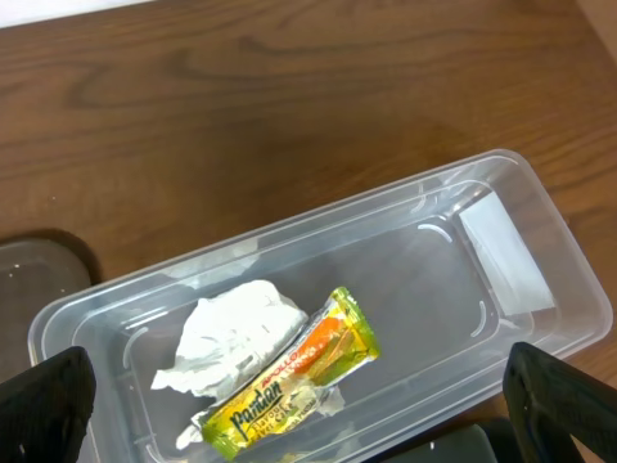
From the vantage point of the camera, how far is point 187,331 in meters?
0.294

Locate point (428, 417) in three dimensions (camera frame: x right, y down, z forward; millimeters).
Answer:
(82, 128, 290)

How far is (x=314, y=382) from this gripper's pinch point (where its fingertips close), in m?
0.200

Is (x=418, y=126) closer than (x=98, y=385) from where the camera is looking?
No

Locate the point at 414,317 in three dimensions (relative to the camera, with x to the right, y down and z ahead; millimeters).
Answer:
(85, 69, 341)

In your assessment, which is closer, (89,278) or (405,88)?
(89,278)

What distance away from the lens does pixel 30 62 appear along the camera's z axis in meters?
0.361

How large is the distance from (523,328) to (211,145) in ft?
0.967

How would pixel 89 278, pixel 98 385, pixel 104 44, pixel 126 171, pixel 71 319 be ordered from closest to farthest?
pixel 71 319 → pixel 98 385 → pixel 89 278 → pixel 126 171 → pixel 104 44

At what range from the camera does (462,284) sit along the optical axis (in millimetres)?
355

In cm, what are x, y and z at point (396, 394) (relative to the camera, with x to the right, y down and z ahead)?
(6.7, 12.4, 32.0)

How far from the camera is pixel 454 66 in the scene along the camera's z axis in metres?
0.424

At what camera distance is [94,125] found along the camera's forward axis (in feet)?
1.155

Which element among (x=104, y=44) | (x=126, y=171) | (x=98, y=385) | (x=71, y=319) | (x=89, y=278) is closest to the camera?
(x=71, y=319)

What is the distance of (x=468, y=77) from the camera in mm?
422

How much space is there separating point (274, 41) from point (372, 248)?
22.3 centimetres

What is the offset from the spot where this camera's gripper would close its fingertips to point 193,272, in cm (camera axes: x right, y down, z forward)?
(-6.7, -0.9, 16.2)

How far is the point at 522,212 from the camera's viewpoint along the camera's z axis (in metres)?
0.289

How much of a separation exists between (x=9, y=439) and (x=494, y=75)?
1.550 feet

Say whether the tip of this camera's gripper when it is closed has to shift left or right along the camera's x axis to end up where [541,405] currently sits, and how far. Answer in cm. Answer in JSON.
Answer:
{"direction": "right", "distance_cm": 4.8}

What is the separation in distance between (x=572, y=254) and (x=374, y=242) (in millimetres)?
141

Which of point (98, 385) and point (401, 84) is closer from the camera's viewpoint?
point (98, 385)

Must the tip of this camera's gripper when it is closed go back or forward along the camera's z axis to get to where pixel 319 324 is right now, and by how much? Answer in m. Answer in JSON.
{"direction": "forward", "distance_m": 0.189}

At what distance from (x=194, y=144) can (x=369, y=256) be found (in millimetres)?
179

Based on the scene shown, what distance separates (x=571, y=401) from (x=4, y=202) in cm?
38.6

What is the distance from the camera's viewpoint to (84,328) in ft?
0.794

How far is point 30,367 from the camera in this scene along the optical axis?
289 mm
